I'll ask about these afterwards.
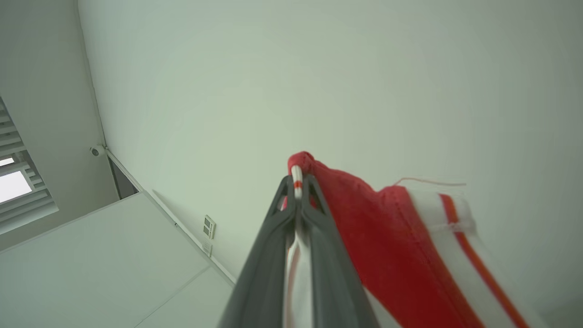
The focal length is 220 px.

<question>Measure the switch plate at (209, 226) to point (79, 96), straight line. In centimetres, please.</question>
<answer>103.0 centimetres</answer>
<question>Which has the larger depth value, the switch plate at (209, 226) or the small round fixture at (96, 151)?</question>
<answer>the small round fixture</answer>
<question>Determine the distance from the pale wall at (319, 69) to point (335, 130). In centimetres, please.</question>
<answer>15.8 centimetres</answer>
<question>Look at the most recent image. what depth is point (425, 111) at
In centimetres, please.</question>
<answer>46.2 centimetres</answer>
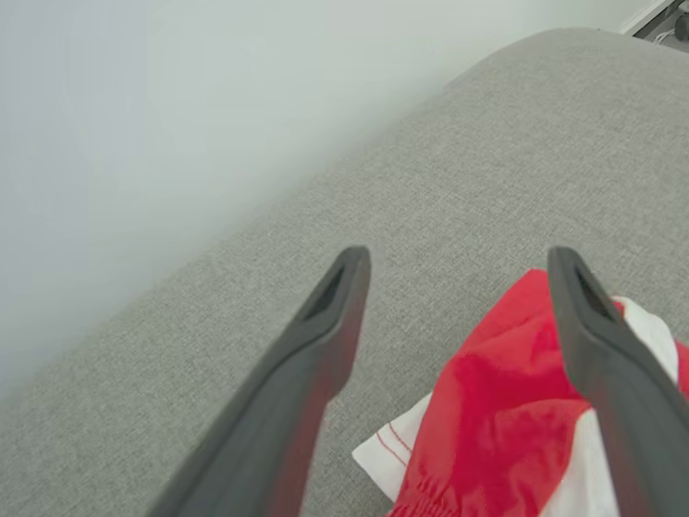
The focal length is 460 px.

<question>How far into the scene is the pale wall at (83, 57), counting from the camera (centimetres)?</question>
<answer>31.0 centimetres</answer>
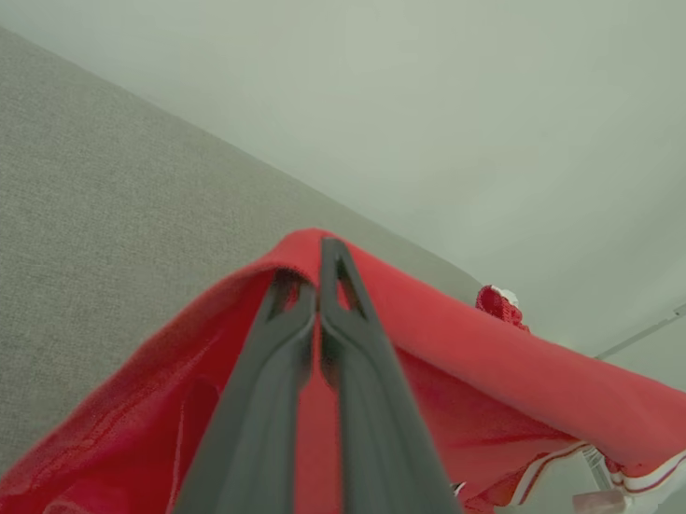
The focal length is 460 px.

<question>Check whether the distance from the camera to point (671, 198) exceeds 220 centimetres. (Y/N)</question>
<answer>N</answer>
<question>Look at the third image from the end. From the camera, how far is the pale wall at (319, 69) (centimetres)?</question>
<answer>54.4 centimetres</answer>
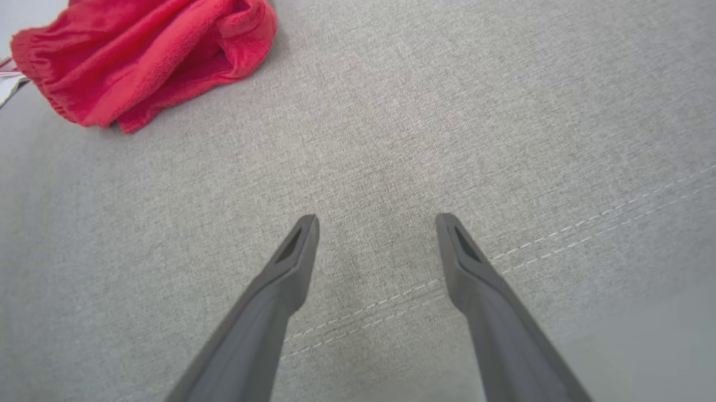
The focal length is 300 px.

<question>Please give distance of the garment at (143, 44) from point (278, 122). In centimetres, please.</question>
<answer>9.8 centimetres</answer>
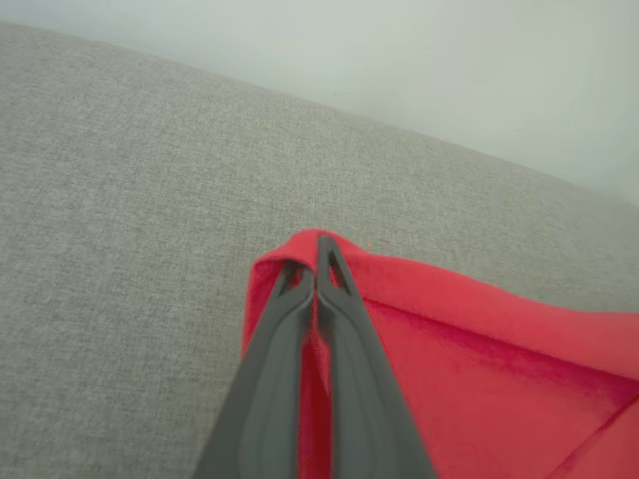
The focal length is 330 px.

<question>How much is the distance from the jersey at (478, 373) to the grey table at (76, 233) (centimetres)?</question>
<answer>17.7 centimetres</answer>
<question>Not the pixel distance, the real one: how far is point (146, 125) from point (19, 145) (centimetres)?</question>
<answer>5.6 centimetres</answer>
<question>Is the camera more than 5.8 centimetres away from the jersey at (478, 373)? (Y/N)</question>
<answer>Y</answer>
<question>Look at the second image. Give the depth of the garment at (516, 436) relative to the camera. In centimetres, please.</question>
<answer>13.0 centimetres</answer>
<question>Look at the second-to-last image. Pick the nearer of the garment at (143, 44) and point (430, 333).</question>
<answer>point (430, 333)</answer>
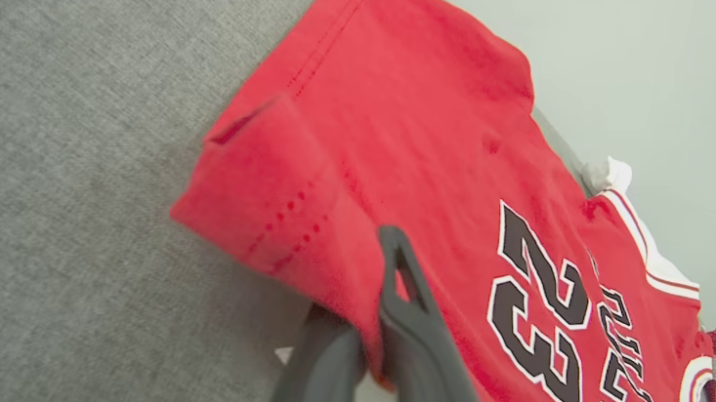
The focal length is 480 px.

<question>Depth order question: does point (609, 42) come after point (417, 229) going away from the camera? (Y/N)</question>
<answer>Y</answer>
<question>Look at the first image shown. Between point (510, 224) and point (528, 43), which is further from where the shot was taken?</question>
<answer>point (510, 224)</answer>
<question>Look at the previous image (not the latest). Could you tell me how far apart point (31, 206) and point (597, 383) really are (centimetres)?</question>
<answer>27.6 centimetres</answer>
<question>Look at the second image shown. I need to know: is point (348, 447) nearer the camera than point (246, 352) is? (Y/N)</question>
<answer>Y</answer>
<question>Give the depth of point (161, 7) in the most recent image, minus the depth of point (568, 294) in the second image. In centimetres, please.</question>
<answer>7.4 centimetres</answer>
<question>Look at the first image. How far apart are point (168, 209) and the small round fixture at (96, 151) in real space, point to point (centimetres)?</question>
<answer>64.0 centimetres</answer>
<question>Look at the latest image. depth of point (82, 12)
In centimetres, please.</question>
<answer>13.2 centimetres</answer>
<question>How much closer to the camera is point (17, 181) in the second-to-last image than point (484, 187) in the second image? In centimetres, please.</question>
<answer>12.9 centimetres</answer>
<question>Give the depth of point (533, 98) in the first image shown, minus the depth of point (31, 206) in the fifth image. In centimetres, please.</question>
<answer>24.5 centimetres</answer>
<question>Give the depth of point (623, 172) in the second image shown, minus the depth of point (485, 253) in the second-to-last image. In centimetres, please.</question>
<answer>4.0 centimetres</answer>
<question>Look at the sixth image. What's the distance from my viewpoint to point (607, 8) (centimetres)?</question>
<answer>54.5 centimetres</answer>
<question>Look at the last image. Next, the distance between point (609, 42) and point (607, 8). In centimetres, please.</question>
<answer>4.3 centimetres</answer>
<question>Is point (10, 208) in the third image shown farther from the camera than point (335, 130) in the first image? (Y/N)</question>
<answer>N</answer>
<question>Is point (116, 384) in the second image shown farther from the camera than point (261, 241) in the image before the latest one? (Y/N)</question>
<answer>Y</answer>
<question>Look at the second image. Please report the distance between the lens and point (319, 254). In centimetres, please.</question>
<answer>25.8 centimetres</answer>
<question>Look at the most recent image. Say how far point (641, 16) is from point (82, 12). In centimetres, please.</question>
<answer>59.5 centimetres</answer>
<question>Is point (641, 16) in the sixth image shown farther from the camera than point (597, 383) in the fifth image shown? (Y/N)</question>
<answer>Y</answer>
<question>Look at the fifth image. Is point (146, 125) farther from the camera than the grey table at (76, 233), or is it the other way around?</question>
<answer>point (146, 125)</answer>
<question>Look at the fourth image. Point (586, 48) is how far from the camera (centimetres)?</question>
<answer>14.4 centimetres</answer>
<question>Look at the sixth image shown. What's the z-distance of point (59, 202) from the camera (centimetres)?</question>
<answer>11.0 centimetres</answer>
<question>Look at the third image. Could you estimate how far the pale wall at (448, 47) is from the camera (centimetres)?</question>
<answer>63.6 centimetres</answer>
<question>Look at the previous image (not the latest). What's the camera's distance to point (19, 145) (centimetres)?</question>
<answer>13.4 centimetres</answer>
